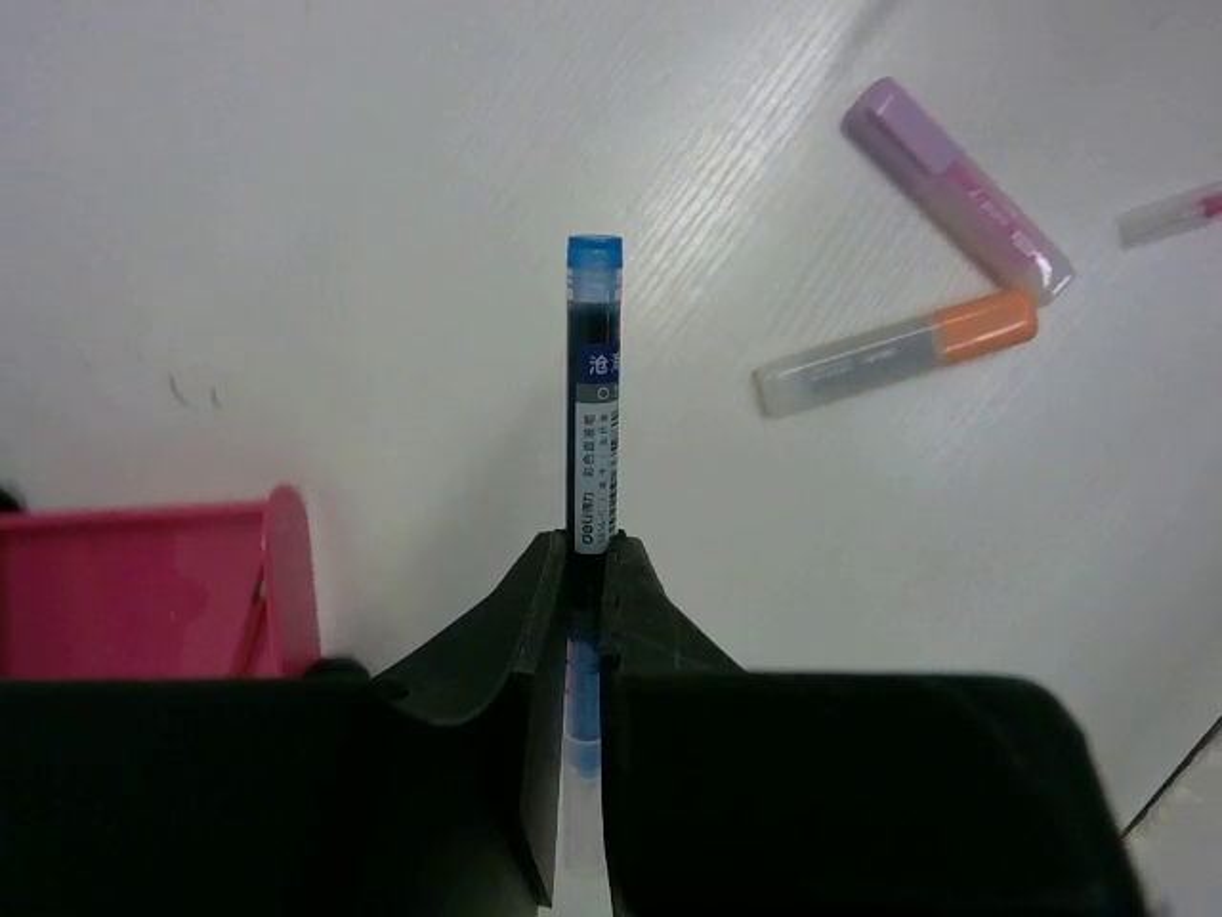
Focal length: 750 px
**Question:** Estimate the distance from the camera to the lilac marker seen at (888, 125). (Unit: m) Roughly is fine.
**Answer:** 0.30 metres

**Question:** The blue pen seen at (596, 256) from the lilac marker seen at (888, 125), distance, in m? Roughly is fine.
**Answer:** 0.23 metres

**Question:** In the real world, how long is the lilac marker seen at (888, 125), in m? Roughly is fine.
**Answer:** 0.12 metres

**Question:** Looking at this photo, what's the depth of the blue pen seen at (596, 256), in m? Roughly is fine.
**Answer:** 0.12 metres

